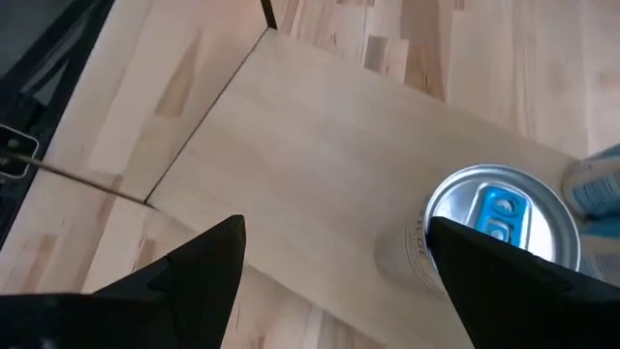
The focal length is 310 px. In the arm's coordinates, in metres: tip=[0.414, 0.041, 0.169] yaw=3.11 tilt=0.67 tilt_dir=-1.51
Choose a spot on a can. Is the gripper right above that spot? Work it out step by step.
Can: at (491, 198)
Spot straight below the gripper: (342, 252)
Gap right in the image ≈ 0.056 m
Gap up in the image ≈ 0.012 m
Image right, in the arm's axes = (cos(yaw), sin(yaw)) = (cos(3.11), sin(3.11)) = (-1.000, 0.032)
Image up, in the arm's axes = (-sin(yaw), cos(yaw)) = (-0.032, -1.000)
Move = gap right × image right + gap up × image up = 0.056 × (-1.000, 0.032) + 0.012 × (-0.032, -1.000) = (-0.056, -0.010) m
New position = tip + move = (0.414, 0.041) + (-0.056, -0.010) = (0.358, 0.031) m
Distance to move = √((-0.056)² + (-0.010)²) = 0.057 m
Lined up (within 0.02 m)? 0.057 ≥ 0.02, so no
